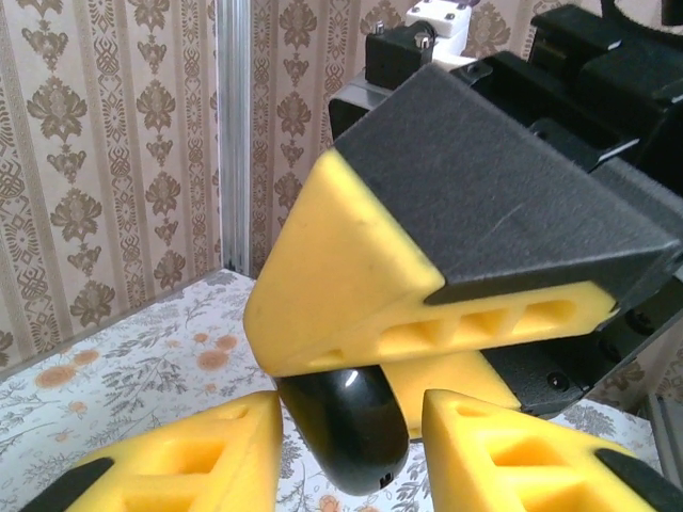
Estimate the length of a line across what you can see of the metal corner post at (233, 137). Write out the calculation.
Actual size: about 5.4 cm
Edge pixels: (219, 137), (250, 137)
Size in the image = 250 - 219 = 31 px
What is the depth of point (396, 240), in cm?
6.2
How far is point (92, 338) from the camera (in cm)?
56.7
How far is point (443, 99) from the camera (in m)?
0.078
